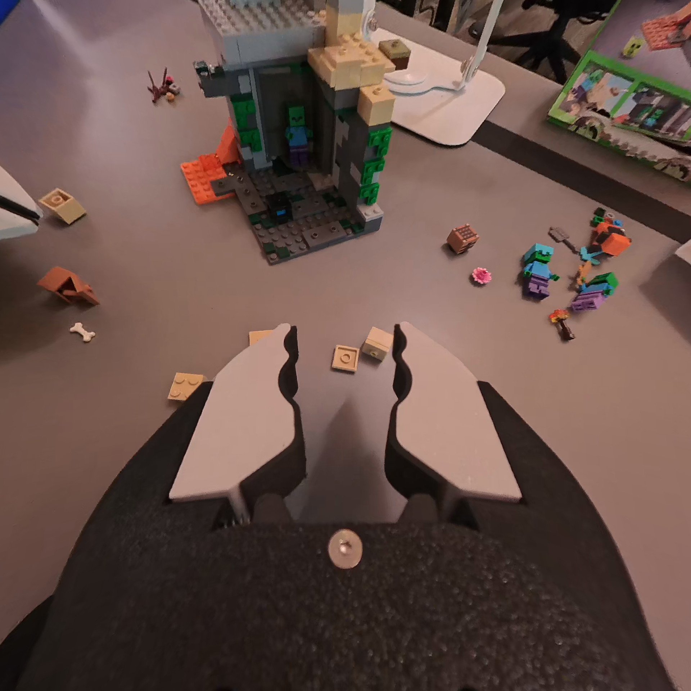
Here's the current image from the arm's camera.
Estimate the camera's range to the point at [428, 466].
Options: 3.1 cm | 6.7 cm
6.7 cm
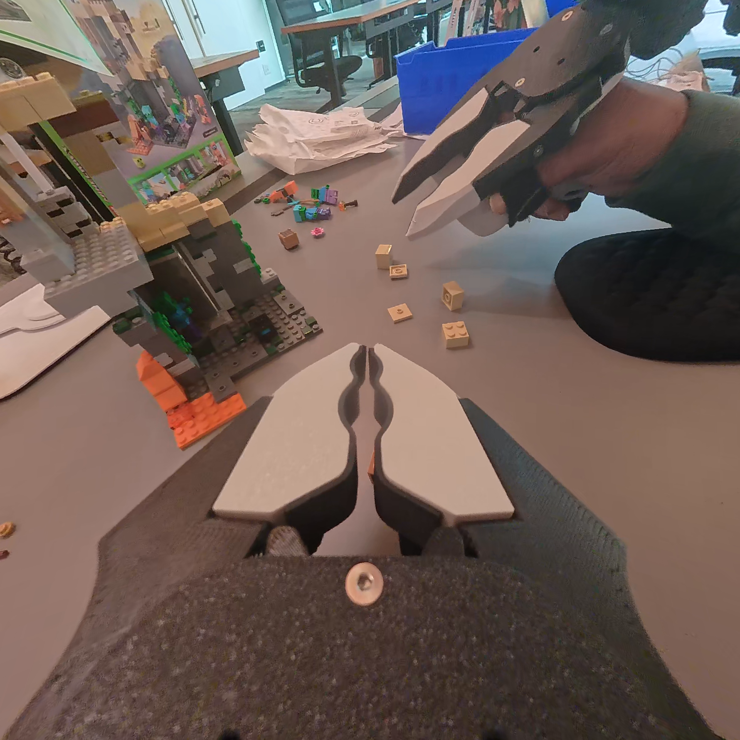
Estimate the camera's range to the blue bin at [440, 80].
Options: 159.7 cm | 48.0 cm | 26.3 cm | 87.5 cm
48.0 cm
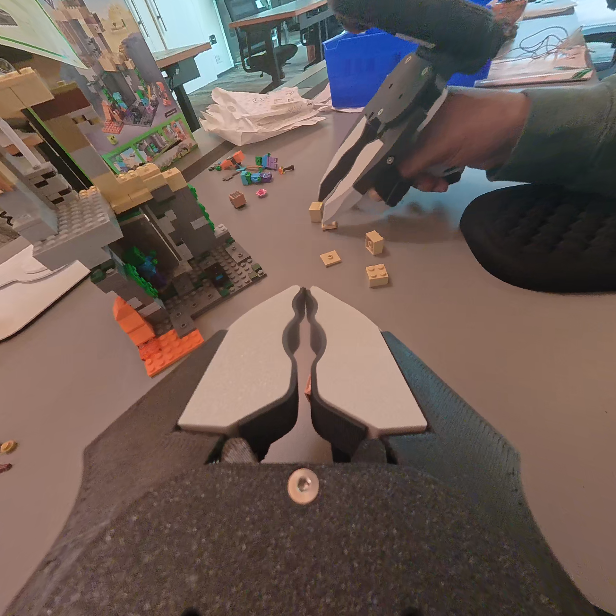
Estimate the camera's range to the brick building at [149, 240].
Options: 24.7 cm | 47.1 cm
24.7 cm
